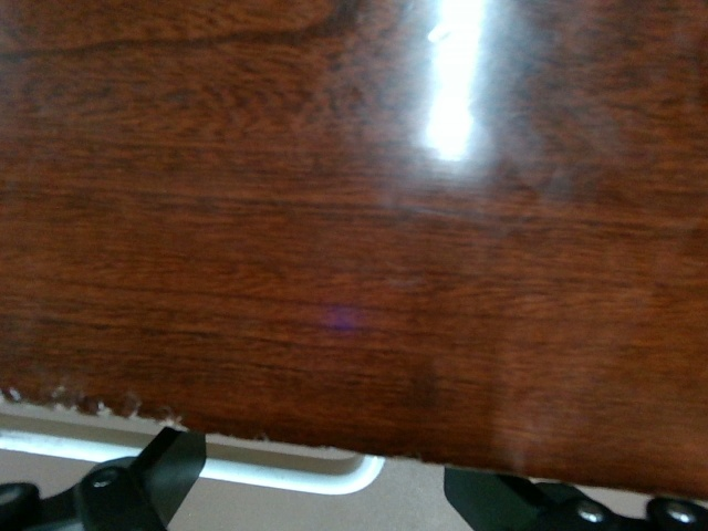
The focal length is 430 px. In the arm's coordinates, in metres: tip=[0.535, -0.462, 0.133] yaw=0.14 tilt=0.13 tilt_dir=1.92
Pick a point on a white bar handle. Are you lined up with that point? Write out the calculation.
White bar handle: pixel (276, 475)
Going straight down, the gripper lands at: (330, 432)
Gap right in the picture ≈ -0.018 m
Gap up in the picture ≈ -0.011 m
Picture right, in the arm's axes = (cos(yaw), sin(yaw)) = (cos(0.14), sin(0.14)) = (0.990, 0.140)
Picture up, in the arm's axes = (-sin(yaw), cos(yaw)) = (-0.140, 0.990)
Move = gap right * picture right + gap up * picture up = -0.018 * (0.990, 0.140) + (-0.011) * (-0.140, 0.990) = (-0.016, -0.013) m
New position = tip + move = (0.535, -0.462) + (-0.016, -0.013) = (0.519, -0.475) m
Length of the move = sqrt((-0.016)^2 + (-0.013)^2) = 0.021 m
Lined up (within 0.02 m)? 0.021 >= 0.02, so no
